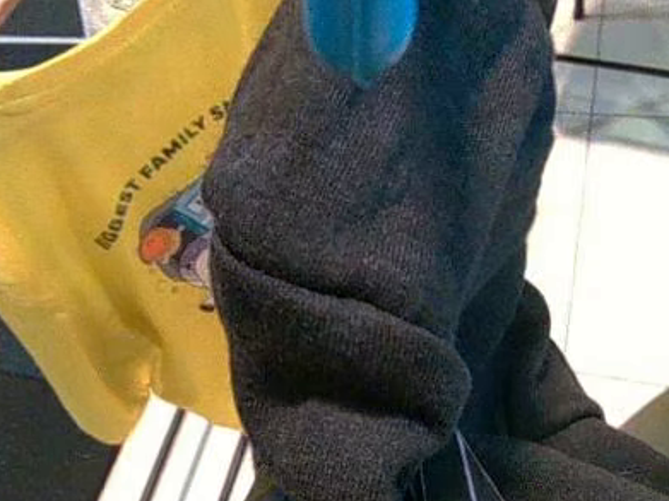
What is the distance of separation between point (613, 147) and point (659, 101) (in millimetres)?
147

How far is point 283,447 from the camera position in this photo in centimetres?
7.2

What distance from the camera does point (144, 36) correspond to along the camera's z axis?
0.417m

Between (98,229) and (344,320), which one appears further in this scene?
(98,229)

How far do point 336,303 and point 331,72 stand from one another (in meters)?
0.025

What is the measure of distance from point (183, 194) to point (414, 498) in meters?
0.445

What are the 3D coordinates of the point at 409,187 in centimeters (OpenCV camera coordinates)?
(0.8, -0.7, 7.7)

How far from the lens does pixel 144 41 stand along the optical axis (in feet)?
1.376

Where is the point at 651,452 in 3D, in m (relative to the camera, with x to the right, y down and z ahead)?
(0.066, 0.042, 0.144)

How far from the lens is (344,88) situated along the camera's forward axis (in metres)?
0.074

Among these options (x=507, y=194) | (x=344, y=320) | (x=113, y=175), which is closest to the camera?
(x=344, y=320)

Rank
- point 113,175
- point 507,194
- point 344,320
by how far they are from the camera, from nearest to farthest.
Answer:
point 344,320 → point 507,194 → point 113,175

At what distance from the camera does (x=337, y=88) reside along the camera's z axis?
0.074 metres

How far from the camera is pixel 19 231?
0.424 meters

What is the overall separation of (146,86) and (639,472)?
0.379 m

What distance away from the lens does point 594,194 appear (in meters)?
1.210

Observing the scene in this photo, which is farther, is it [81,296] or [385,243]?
[81,296]

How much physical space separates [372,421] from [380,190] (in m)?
0.025

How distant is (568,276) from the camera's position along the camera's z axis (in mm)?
1104

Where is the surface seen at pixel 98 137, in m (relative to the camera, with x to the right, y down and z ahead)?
(-0.150, -0.072, 0.434)

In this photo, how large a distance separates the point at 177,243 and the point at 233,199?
454mm

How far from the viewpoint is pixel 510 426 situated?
0.455 feet

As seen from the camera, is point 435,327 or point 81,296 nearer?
point 435,327
